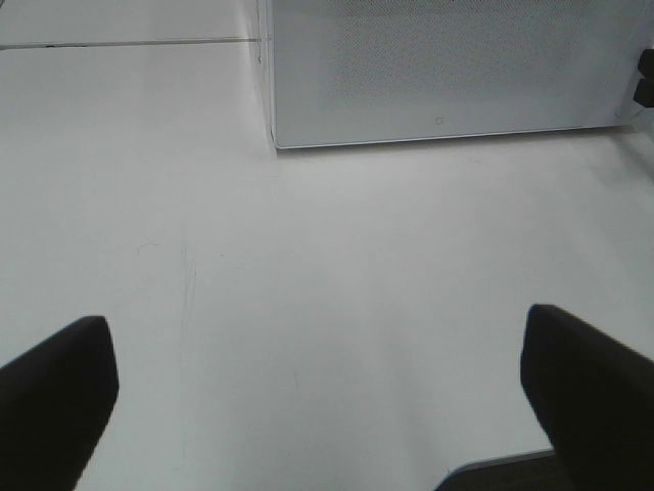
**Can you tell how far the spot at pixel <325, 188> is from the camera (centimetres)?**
50.3 centimetres

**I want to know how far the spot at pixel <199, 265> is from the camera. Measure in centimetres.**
43.6 centimetres

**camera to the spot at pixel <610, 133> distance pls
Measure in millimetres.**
580 millimetres

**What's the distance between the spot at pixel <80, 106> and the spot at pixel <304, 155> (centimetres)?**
26.6 centimetres

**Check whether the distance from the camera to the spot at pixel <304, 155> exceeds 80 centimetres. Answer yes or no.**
no

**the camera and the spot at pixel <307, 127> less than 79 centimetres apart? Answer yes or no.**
yes

